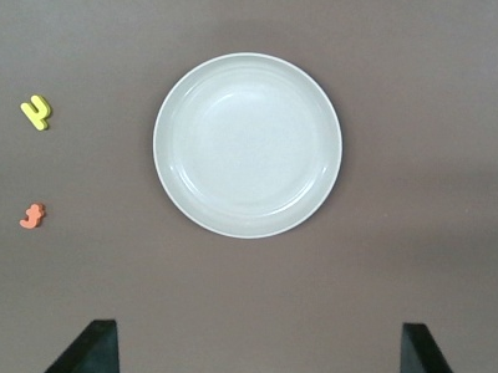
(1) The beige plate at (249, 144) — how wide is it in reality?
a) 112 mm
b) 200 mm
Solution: b
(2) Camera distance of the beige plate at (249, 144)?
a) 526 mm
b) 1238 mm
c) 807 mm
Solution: a
